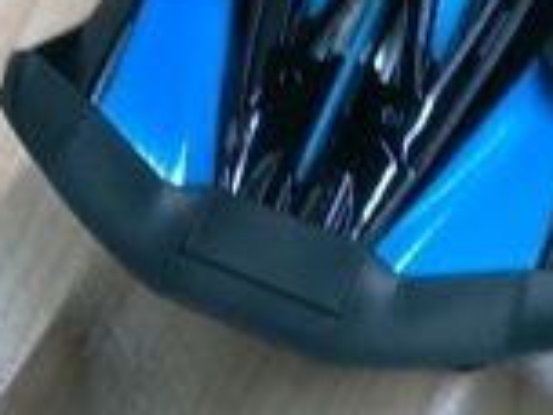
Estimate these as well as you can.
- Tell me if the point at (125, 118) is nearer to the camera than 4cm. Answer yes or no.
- no
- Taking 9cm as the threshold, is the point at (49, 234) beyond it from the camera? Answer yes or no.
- yes
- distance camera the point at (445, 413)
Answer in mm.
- 105mm
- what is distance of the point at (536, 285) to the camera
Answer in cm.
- 8.2cm
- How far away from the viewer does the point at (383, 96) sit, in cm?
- 8.8cm
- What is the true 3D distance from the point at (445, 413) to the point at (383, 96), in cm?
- 4.4cm
